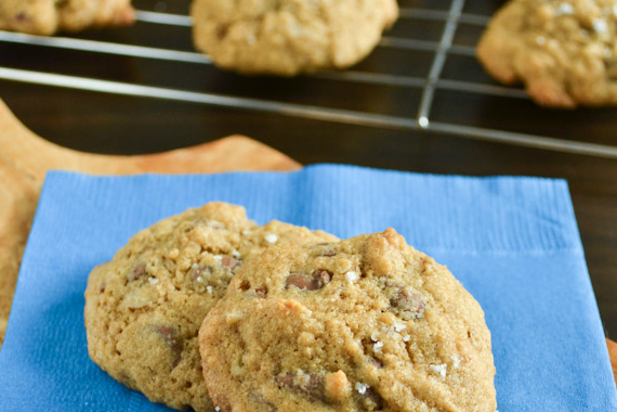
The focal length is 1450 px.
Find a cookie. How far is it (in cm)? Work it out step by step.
Location: (351, 363)
Edges: (208, 318), (494, 409)
Size in pixels = sqrt((494 - 208)**2 + (409 - 318)**2) = 300 px
Real size ~ 6.1 cm
Distance = focal length * real size / size in pixels = 1450 * 6.1 / 300 = 29.5 cm
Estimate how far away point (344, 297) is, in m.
0.304
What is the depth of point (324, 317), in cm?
29.9
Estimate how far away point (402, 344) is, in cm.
29.9
